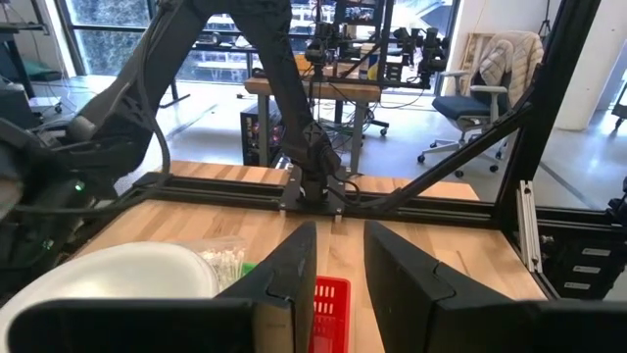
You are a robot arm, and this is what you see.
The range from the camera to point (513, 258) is 20.7 inches.
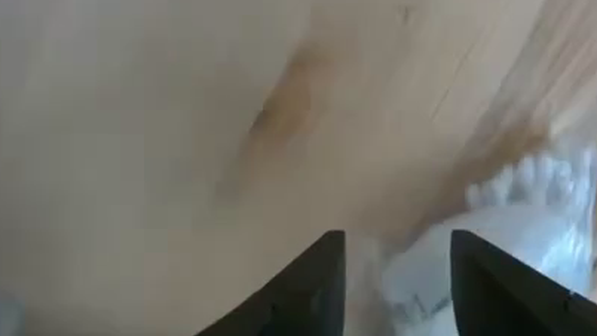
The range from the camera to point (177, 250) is 4.8 inches.
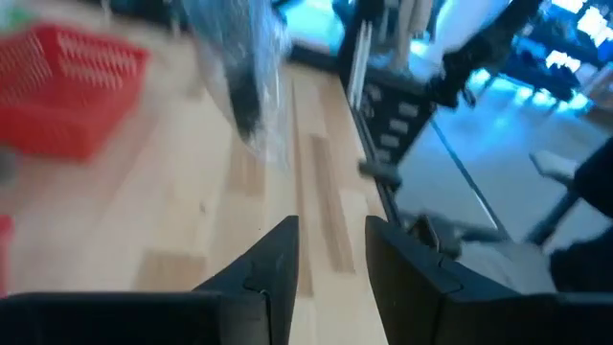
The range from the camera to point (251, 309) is 1.8 inches.
